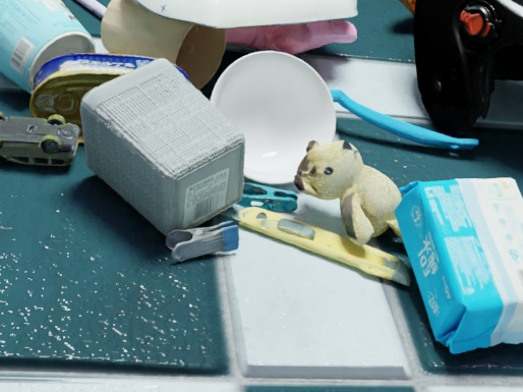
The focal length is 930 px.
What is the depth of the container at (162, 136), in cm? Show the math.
Edges: (94, 88), (221, 213)
Real size ≈ 14.5 cm
Size in pixels = √((221 - 94)² + (213 - 88)²) = 178 px
Depth = focal length · real size / size in pixels = 930 · 14.5 / 178 = 75.8 cm
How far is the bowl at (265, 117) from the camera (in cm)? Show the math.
Edges: (273, 51), (273, 185)
Real size ≈ 12.1 cm
Size in pixels = 185 - 51 = 134 px
Depth = focal length · real size / size in pixels = 930 · 12.1 / 134 = 84.0 cm
